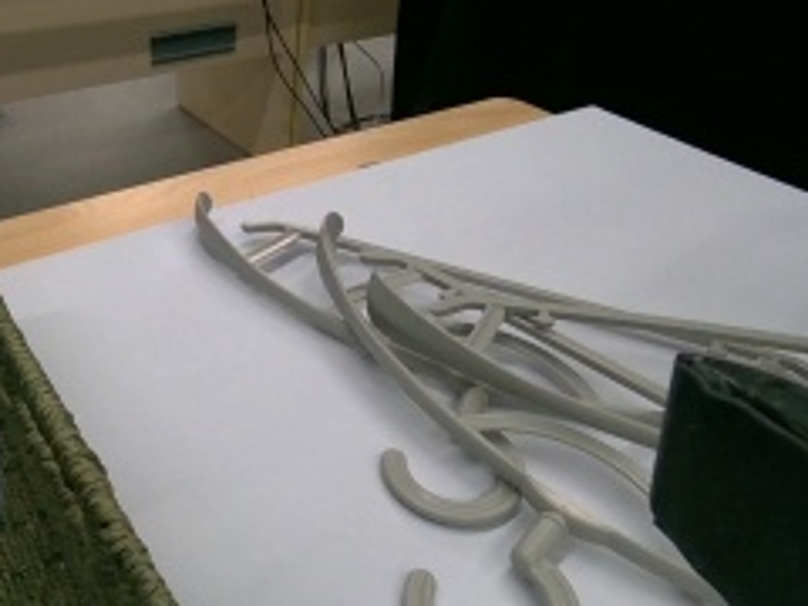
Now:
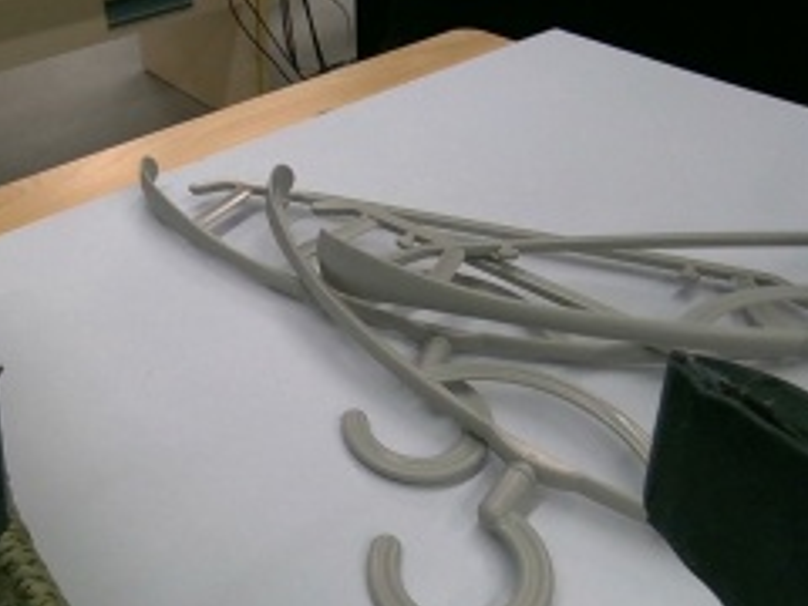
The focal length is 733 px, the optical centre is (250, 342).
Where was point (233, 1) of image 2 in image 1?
[274, 49]
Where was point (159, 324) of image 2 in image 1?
[208, 352]
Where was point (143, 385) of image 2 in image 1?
[191, 408]
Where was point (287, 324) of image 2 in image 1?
[331, 363]
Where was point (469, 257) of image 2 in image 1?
[510, 317]
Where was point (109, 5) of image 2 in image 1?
[154, 42]
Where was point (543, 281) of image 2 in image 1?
[581, 346]
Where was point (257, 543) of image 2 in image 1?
[297, 568]
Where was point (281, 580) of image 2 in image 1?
[319, 605]
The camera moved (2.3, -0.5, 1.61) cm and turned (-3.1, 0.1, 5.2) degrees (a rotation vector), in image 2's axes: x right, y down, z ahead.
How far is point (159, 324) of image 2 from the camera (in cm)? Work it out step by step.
In image 1: (208, 352)
Lens distortion: small
Without the rotation = (208, 352) rotated by (3.1, -0.1, -5.2) degrees = (206, 316)
Parallax in x = 206 − 159 = 47 px
Pixels from centre = 206 − 250 = -44 px
Depth = (focal length × move right − pixels from centre × move ahead) / parallax = (733 × 2.3 − (-44) × 1.61) / 47 = (1685.9 − (-70.84)) / 47 = 1756.74 / 47 = 37.4 cm
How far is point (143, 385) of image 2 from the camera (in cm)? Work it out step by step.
In image 1: (191, 408)
Lens distortion: small
Without the rotation = (191, 408) rotated by (3.1, -0.1, -5.2) degrees = (194, 373)
Parallax in x = 194 − 143 = 51 px
Pixels from centre = 194 − 250 = -56 px
Depth = (focal length × move right − pixels from centre × move ahead) / parallax = (733 × 2.3 − (-56) × 1.61) / 51 = (1685.9 − (-90.16)) / 51 = 1776.06 / 51 = 34.8 cm
